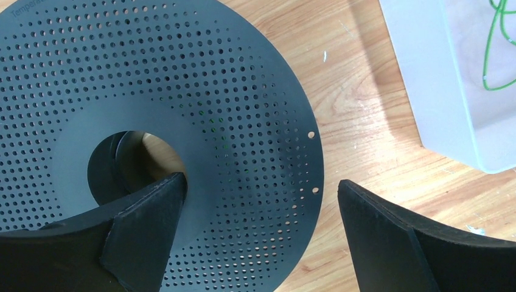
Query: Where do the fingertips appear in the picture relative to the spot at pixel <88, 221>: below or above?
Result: In the picture, the fingertips are above the spot at pixel <88, 221>.
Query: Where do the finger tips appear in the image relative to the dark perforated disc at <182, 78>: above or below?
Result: The finger tips appear below the dark perforated disc at <182, 78> in the image.
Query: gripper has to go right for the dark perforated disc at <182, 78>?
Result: No.
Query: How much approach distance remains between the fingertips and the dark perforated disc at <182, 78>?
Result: About 25mm, forward only.
